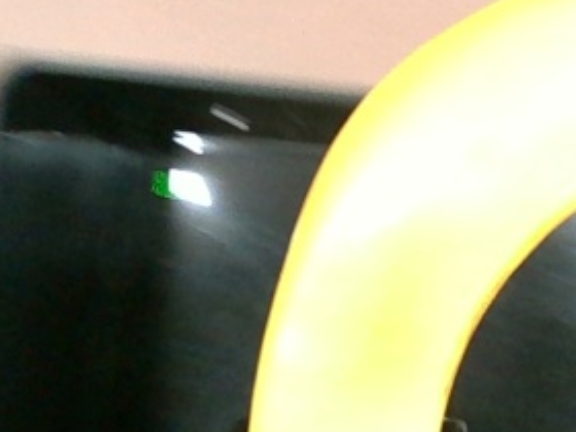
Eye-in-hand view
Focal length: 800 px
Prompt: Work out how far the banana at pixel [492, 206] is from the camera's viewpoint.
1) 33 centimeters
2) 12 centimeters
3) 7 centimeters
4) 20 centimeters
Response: 2)

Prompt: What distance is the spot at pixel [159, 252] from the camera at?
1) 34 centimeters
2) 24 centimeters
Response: 1)

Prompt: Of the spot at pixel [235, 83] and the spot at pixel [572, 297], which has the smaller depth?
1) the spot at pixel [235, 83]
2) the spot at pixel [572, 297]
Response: 1)

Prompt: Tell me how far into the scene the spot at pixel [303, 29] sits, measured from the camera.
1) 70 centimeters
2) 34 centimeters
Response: 2)

